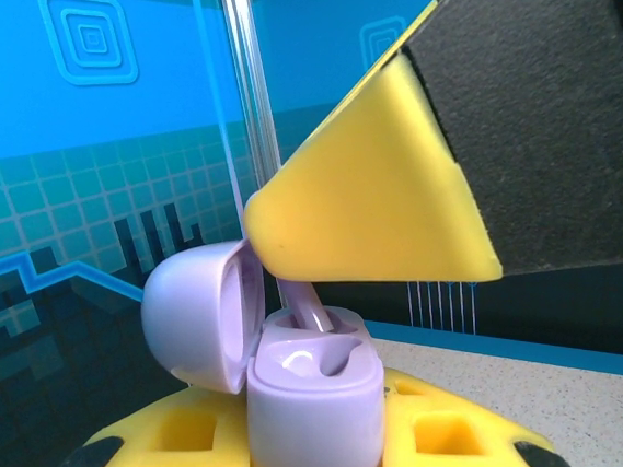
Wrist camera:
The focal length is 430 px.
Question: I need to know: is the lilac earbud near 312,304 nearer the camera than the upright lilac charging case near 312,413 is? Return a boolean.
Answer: False

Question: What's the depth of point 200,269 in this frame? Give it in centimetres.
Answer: Depth: 6.0 cm.

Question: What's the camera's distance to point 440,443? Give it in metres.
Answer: Close to 0.066 m.

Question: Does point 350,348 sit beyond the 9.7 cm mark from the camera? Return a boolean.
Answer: False

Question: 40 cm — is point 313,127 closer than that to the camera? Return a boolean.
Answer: False

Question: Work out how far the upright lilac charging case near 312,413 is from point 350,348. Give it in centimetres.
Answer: Roughly 1.9 cm.

